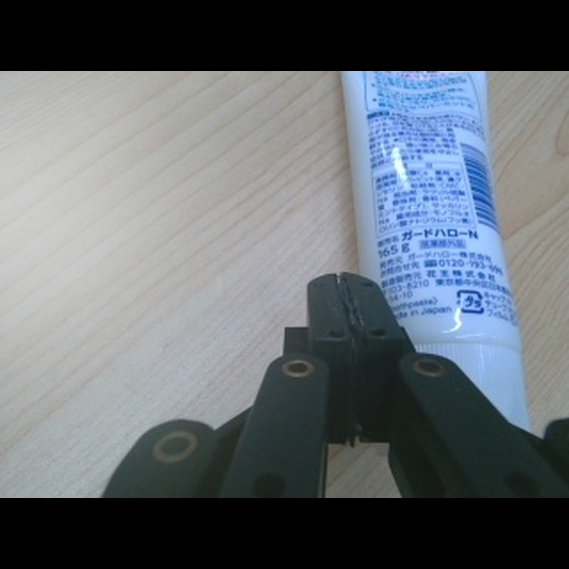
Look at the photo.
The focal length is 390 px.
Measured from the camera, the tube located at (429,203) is 11.3 cm away.
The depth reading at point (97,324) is 12.8 cm.
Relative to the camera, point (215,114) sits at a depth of 15.3 cm.
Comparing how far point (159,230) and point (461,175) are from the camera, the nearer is point (461,175).
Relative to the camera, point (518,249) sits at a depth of 13.6 cm.
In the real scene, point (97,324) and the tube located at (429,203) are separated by 11.1 cm, point to point.
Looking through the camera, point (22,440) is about 11.7 cm away.
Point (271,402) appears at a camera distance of 6.3 cm.
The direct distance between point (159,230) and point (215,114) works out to 5.3 cm.
